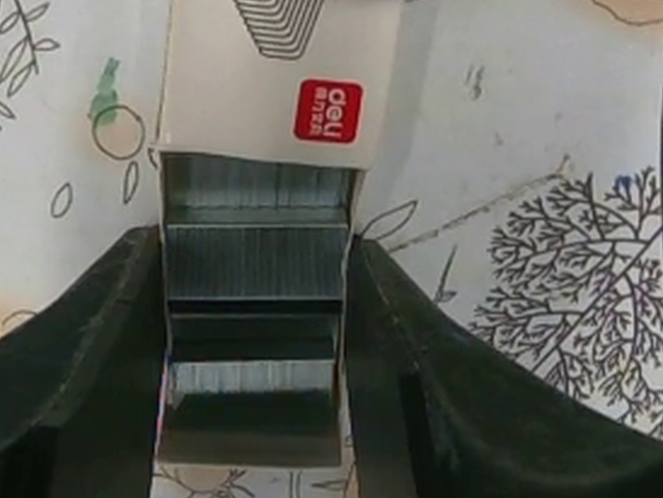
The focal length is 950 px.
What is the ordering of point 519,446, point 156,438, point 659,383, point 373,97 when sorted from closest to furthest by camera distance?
point 519,446 → point 373,97 → point 156,438 → point 659,383

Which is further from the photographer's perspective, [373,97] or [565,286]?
[565,286]

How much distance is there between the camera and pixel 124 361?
0.348ft

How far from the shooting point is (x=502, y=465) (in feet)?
0.21

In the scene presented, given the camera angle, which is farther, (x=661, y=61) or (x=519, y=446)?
(x=661, y=61)

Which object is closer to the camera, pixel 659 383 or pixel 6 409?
pixel 6 409

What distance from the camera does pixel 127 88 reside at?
0.14m

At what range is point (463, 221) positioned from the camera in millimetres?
152

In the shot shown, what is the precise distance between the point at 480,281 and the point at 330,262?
3.0cm

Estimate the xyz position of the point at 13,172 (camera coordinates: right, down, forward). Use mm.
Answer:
(-49, -12, 143)

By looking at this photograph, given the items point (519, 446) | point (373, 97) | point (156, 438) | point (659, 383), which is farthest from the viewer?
point (659, 383)

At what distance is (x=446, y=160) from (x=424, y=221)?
0.034ft

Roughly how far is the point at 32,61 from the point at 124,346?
53 millimetres

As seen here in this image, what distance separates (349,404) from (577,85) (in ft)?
0.20

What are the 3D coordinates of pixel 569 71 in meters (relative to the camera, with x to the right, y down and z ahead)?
(0.036, -0.027, 0.143)

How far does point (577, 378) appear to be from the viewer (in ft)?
0.55

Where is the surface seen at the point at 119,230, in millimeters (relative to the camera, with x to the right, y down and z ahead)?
(-33, -3, 149)

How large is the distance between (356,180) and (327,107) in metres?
0.01

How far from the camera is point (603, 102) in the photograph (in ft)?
0.48

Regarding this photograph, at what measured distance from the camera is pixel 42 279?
151 millimetres

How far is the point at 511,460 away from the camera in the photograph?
0.219ft

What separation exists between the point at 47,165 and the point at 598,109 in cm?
8.5

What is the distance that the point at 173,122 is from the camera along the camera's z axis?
0.13m
